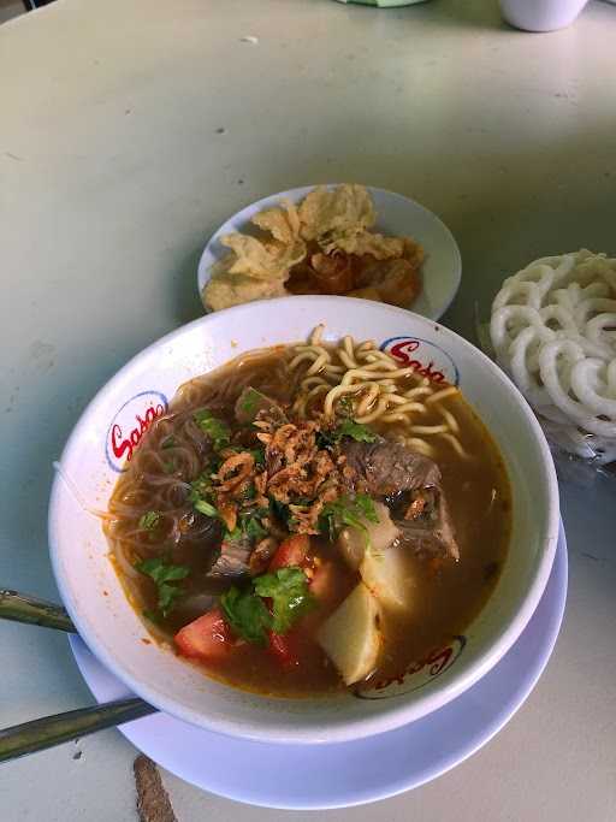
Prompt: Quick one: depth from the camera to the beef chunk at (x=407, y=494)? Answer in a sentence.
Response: The depth of the beef chunk at (x=407, y=494) is 42.4cm.

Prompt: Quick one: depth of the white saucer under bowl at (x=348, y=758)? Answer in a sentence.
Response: The depth of the white saucer under bowl at (x=348, y=758) is 36.3cm.

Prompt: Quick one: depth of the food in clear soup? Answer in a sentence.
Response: The depth of the food in clear soup is 40.7cm.

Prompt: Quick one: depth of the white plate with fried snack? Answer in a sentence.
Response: The depth of the white plate with fried snack is 53.7cm.

